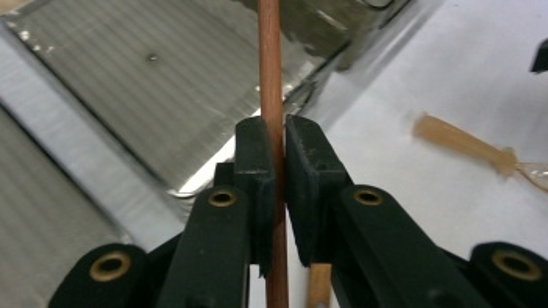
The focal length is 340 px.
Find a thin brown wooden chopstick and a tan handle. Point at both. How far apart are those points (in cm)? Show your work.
Thin brown wooden chopstick: at (270, 116), depth: about 9.6 cm
Tan handle: at (433, 130), depth: about 27.1 cm
Difference in the image plane: about 14.3 cm
Depth difference = 27.1 - 9.6 = 17.5 cm
Distance = sqrt(difference in the image plane^2 + depth difference^2) = sqrt(14.3^2 + 17.5^2) = 22.6 cm
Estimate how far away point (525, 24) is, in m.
0.351
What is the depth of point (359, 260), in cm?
5.9
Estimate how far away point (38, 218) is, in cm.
22.3
